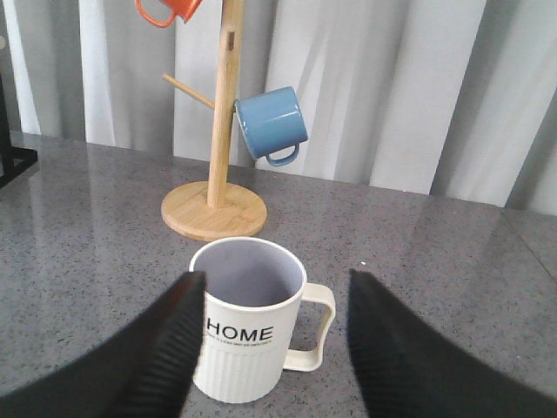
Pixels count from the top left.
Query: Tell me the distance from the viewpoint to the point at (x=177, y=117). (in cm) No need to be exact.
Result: 66 centimeters
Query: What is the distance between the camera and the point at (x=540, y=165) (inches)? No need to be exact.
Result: 26 inches
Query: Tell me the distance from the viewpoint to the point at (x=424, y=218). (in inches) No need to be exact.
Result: 24 inches
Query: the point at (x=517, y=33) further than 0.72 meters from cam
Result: no
